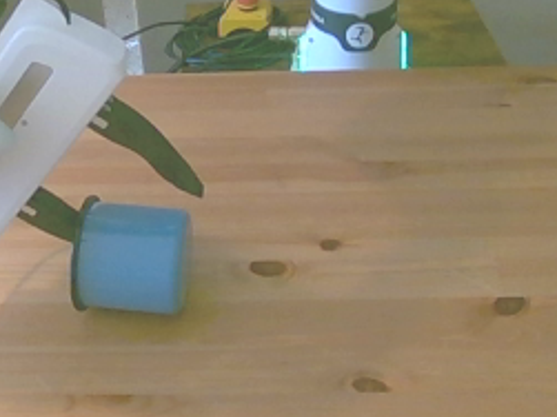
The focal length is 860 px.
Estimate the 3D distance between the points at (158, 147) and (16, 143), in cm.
9.6
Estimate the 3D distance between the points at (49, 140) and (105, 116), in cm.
4.2
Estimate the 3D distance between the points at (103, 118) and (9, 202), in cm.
10.1
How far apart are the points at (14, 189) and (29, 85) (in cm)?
8.8
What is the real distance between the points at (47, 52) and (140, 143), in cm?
9.2
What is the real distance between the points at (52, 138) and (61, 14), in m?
0.087
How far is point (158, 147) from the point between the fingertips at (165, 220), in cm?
7.0
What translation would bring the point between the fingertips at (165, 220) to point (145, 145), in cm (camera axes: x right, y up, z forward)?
-1.0, 5.7, -5.4
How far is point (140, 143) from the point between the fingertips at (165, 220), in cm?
8.1
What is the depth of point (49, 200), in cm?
63.8
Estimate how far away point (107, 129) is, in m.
0.582
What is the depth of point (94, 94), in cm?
55.7
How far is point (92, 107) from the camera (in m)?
0.565
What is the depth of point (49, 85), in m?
0.555
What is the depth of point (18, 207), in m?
0.626
